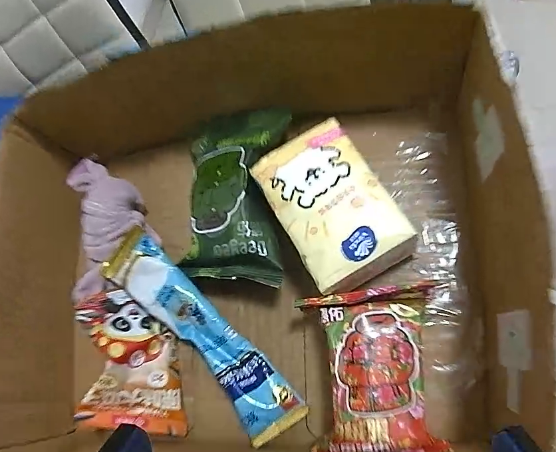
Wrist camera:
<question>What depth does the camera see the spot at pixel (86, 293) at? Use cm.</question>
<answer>about 26.5 cm</answer>
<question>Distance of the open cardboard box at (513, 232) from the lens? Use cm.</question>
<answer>about 17.3 cm</answer>
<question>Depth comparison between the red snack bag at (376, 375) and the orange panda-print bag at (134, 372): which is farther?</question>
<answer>the orange panda-print bag</answer>
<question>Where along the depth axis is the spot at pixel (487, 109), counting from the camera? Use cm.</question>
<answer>about 19.9 cm</answer>
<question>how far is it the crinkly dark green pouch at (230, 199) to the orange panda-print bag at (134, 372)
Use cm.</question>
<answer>about 12.4 cm</answer>
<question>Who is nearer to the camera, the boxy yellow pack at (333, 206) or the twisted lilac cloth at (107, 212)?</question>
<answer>the boxy yellow pack</answer>
